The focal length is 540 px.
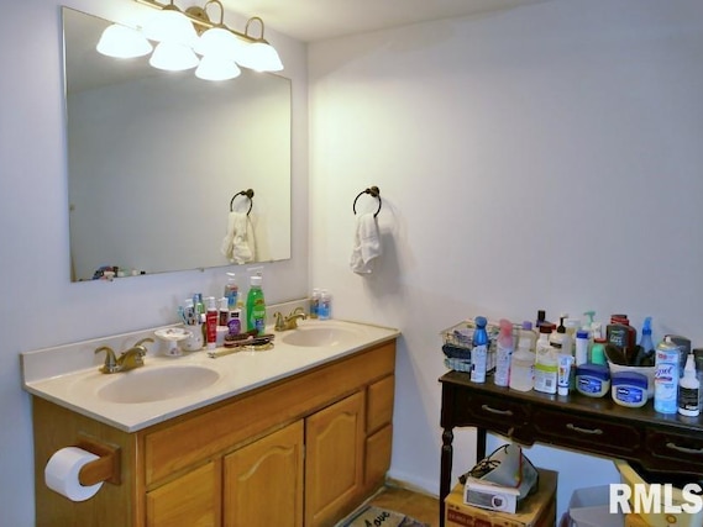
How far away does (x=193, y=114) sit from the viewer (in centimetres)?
225

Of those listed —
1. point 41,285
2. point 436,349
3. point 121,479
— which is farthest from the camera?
point 436,349

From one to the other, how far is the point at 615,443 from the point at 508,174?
1100mm

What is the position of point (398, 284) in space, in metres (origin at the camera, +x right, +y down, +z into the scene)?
(0.22, 0.10, 2.59)

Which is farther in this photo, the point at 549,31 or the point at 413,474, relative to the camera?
the point at 413,474

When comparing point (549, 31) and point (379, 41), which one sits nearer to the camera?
point (549, 31)

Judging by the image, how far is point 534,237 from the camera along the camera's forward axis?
224 centimetres

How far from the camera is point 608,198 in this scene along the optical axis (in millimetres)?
2087

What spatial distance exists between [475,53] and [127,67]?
140 centimetres

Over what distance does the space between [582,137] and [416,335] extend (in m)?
1.10

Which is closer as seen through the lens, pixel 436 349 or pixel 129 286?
pixel 129 286

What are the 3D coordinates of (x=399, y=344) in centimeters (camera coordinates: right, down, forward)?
(23, 39, 261)

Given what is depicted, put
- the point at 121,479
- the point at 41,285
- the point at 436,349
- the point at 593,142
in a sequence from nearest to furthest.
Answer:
the point at 121,479 < the point at 41,285 < the point at 593,142 < the point at 436,349

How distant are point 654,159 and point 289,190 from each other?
1.58m

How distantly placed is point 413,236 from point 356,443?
3.16ft

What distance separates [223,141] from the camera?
2.37 m

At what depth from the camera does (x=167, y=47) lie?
2.03 metres

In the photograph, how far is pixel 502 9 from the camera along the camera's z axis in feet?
7.34

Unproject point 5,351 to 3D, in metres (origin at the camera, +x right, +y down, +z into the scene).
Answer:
(-1.08, 0.27, 1.68)

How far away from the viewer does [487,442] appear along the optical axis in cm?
242

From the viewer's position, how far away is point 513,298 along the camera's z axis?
7.56 ft

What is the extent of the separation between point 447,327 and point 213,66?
1508mm

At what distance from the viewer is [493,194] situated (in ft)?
7.60
